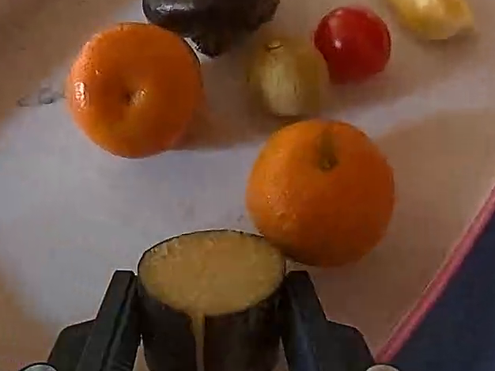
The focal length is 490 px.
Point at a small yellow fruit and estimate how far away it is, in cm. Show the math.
Pixel: (288, 75)
Endpoints: (247, 76), (328, 76)
Size in pixels = 328 - 247 = 81 px
Physical size ≈ 2.5 cm
Distance from the camera = focal length * physical size / size in pixels = 490 * 2.5 / 81 = 15.1 cm
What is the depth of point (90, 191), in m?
0.16
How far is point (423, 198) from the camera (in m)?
0.14
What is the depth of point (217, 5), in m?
0.15
